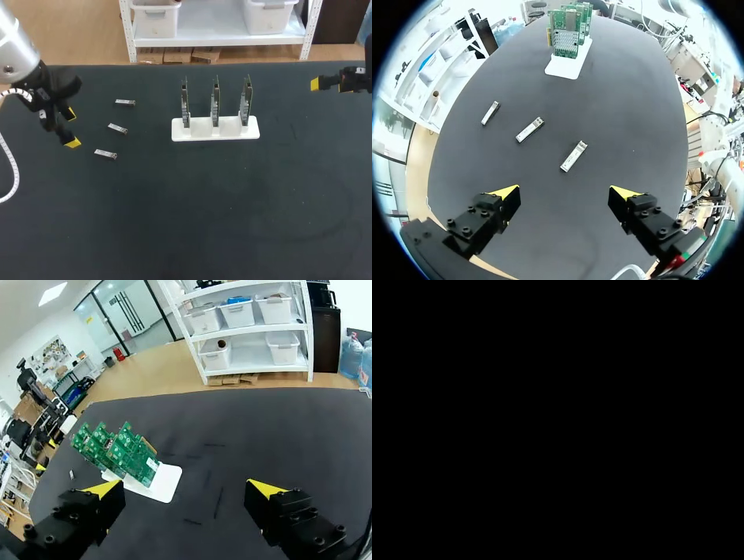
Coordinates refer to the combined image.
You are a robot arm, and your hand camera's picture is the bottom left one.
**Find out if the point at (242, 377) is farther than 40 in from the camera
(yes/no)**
yes

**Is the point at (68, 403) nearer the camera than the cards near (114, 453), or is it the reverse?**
the cards near (114, 453)

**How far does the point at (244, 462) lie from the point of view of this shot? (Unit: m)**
0.288 m

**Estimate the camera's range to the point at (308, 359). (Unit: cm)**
111.4 cm

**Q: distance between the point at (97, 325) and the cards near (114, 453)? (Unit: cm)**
537.6 cm

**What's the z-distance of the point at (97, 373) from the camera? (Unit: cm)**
440.0 cm

